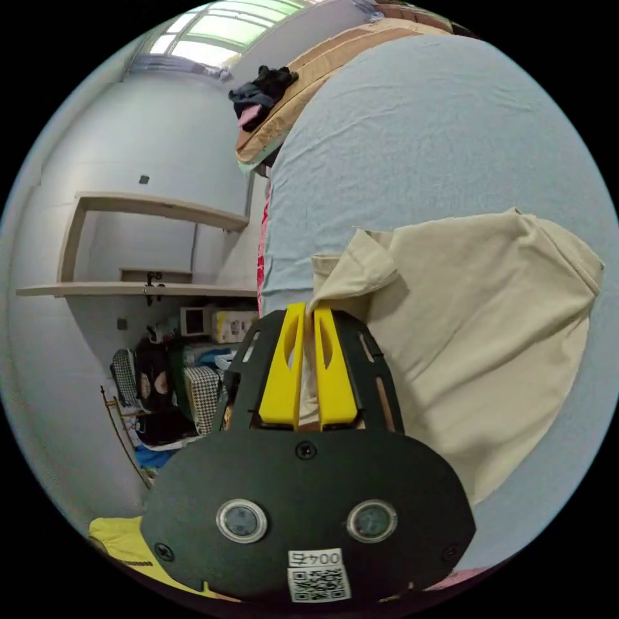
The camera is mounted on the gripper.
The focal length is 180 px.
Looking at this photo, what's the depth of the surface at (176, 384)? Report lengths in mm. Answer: The camera sees the surface at (176, 384) at a depth of 1122 millimeters.
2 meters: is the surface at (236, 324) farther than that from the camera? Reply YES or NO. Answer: NO
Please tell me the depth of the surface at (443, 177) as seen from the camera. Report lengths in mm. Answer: In this image, the depth of the surface at (443, 177) is roughly 152 millimeters.
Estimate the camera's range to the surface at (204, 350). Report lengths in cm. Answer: The depth of the surface at (204, 350) is 123.7 centimeters.
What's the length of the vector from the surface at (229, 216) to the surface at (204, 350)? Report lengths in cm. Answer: A straight line from the surface at (229, 216) to the surface at (204, 350) would be 181.1 centimeters long.
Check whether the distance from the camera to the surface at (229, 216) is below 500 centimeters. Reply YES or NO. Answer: YES
